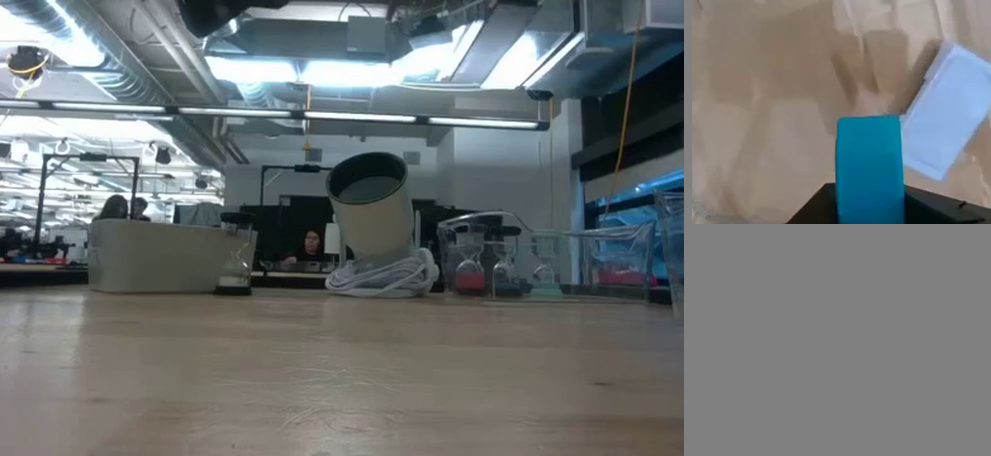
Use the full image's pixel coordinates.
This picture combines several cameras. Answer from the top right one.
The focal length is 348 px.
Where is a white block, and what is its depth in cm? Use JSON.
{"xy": [954, 109], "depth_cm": 16.7}
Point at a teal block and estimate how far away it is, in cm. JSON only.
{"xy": [869, 178], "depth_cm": 8.5}
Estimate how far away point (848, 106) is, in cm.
18.1
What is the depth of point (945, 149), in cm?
17.3
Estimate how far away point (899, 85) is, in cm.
17.9
